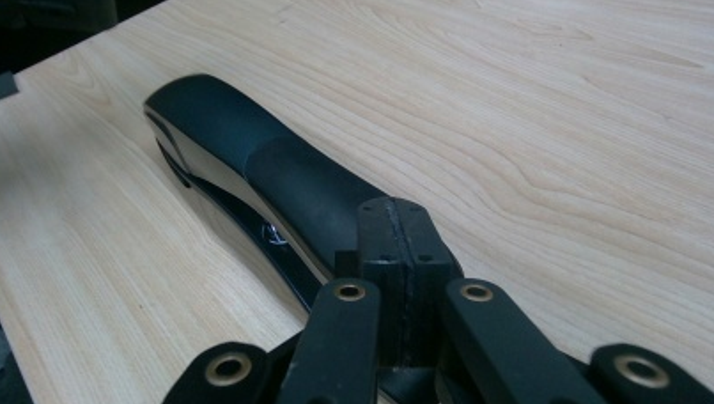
Input: quick q: the wooden table @ (557, 107) farther from cam than pixel (619, 326)? Return JSON.
Output: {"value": true}
Input: For this photo, is pixel (156, 349) or pixel (636, 162) closer to the camera? Return JSON.
Output: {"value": "pixel (156, 349)"}
Input: How far off is pixel (156, 349) from pixel (636, 162)? Use cm. Return JSON.
Output: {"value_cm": 27.6}
